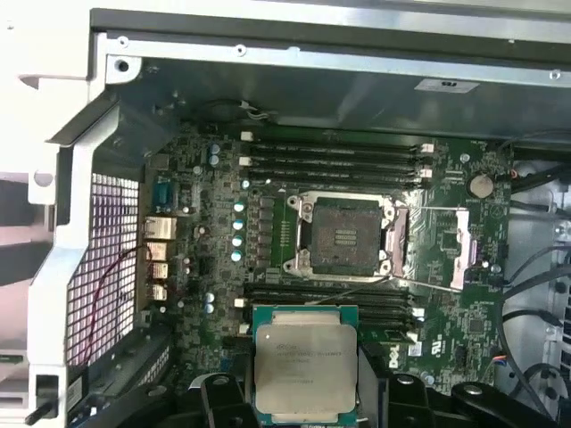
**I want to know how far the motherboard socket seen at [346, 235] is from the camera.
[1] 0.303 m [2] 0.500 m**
1

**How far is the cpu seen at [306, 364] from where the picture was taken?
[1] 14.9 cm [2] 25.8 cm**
1

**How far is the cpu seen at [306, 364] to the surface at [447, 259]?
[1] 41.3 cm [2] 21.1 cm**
2

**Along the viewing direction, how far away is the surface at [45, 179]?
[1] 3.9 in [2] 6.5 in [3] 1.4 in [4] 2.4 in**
2

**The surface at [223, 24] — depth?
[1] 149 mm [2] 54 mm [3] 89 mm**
1

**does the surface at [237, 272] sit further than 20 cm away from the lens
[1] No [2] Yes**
2

